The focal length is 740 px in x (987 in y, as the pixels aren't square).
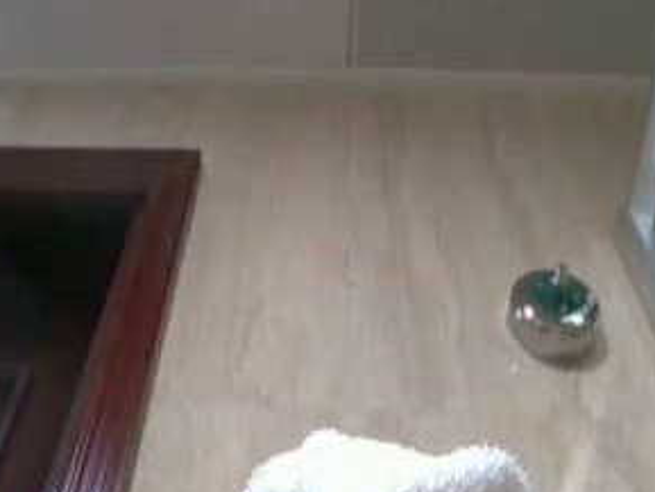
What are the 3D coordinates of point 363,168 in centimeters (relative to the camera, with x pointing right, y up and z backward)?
(5.0, 8.1, -107.4)

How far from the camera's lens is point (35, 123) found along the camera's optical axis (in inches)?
45.78

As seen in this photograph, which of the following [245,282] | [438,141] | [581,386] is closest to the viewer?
[581,386]

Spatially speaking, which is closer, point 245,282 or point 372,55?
point 245,282

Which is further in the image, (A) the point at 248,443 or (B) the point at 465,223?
(B) the point at 465,223

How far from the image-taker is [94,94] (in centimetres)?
122.7

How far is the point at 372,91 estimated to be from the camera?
1.244 metres

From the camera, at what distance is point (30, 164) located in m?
1.020

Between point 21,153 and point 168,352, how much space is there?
41.5cm

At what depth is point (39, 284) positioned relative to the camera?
101.2 cm

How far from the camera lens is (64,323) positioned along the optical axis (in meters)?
1.001

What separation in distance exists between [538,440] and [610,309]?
212 mm

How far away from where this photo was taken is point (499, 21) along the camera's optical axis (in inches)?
48.09

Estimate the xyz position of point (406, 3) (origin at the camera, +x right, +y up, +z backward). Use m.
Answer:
(0.124, 0.288, -1.212)

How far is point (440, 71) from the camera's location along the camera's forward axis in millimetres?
1252

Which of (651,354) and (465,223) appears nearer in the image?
(651,354)

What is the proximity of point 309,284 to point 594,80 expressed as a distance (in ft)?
2.099

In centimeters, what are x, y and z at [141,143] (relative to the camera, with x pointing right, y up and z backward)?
(-28.5, 11.6, -112.1)

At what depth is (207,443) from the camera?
2.276 ft

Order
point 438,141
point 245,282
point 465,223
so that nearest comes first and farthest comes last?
1. point 245,282
2. point 465,223
3. point 438,141

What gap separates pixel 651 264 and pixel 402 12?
0.526m

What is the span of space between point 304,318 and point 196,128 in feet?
1.362

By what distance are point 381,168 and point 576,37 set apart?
15.46 inches
